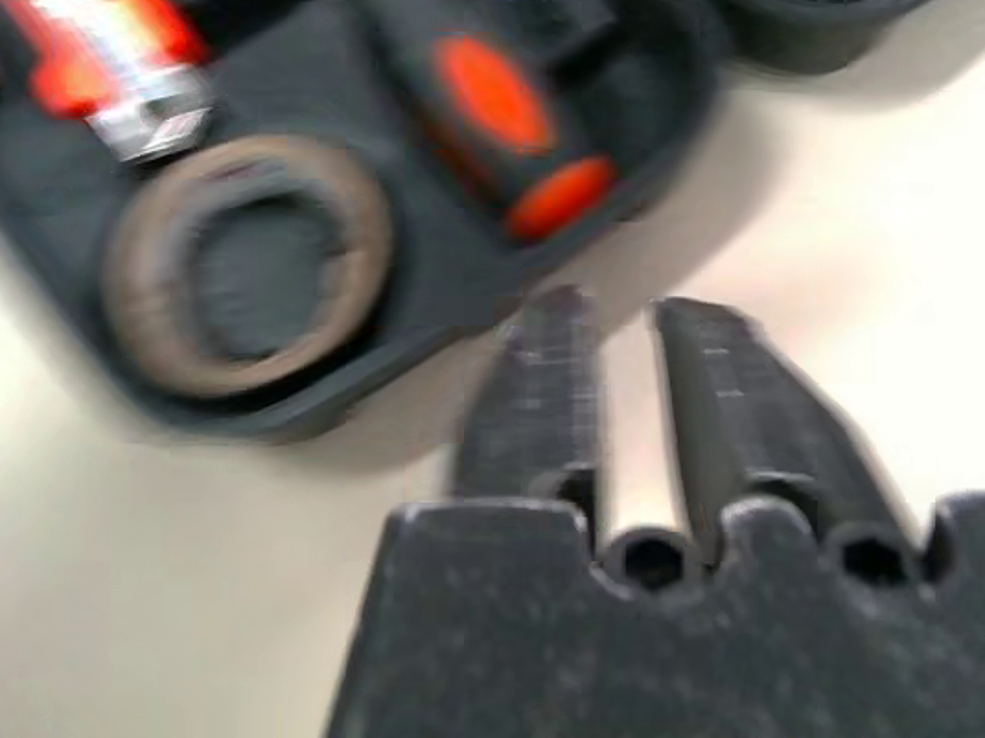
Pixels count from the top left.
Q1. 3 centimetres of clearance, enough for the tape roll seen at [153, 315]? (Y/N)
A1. N

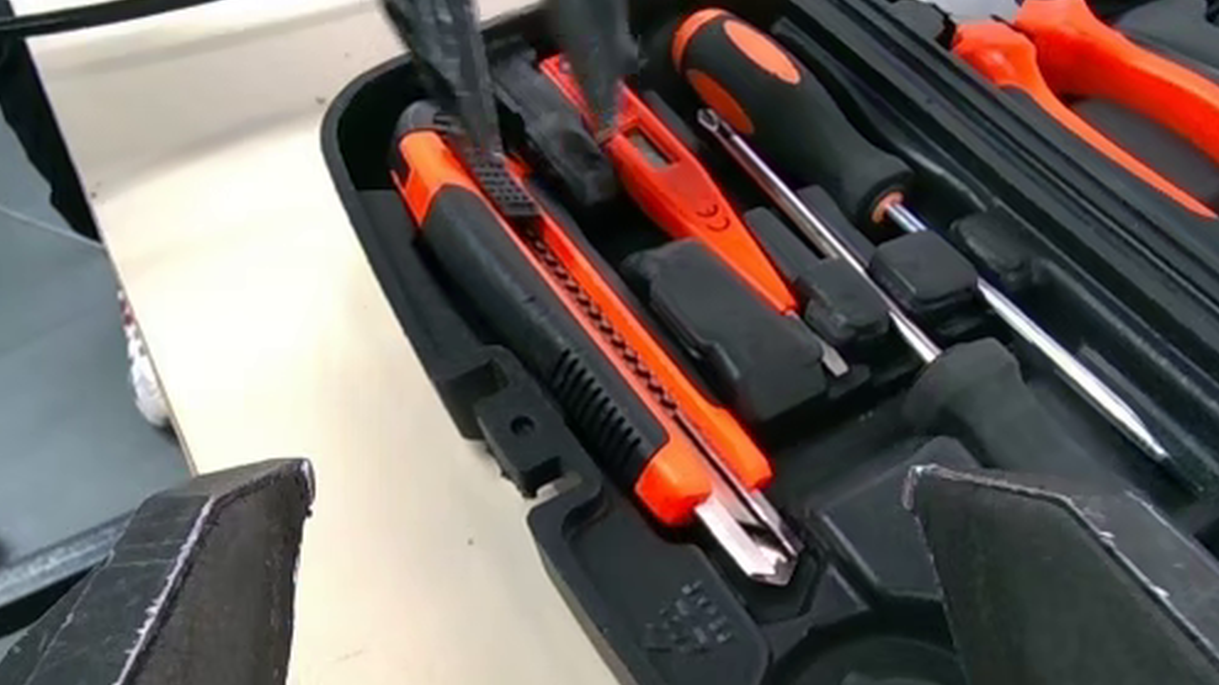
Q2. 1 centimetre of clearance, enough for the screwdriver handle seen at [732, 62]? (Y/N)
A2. N

